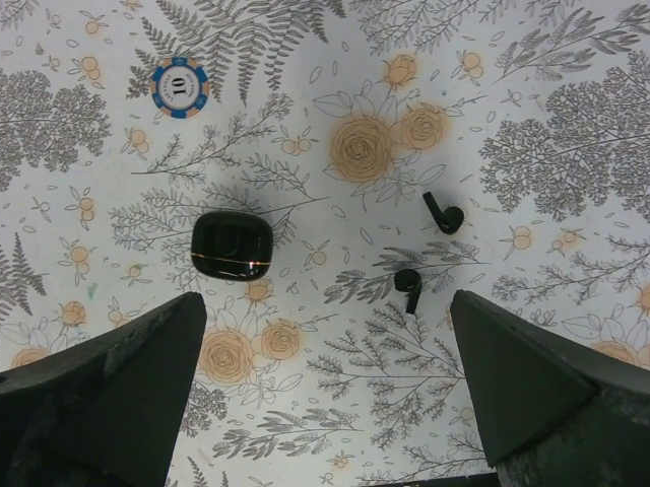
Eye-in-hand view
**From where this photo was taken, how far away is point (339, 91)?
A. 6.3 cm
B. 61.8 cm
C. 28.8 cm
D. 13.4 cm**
C

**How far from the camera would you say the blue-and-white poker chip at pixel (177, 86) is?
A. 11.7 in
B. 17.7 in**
A

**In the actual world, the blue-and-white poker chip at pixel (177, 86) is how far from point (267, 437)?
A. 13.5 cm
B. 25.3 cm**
B

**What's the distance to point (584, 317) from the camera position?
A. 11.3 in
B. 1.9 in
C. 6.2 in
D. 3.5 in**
A

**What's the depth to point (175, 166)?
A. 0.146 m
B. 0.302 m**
B

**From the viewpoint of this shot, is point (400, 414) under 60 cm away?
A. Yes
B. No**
A

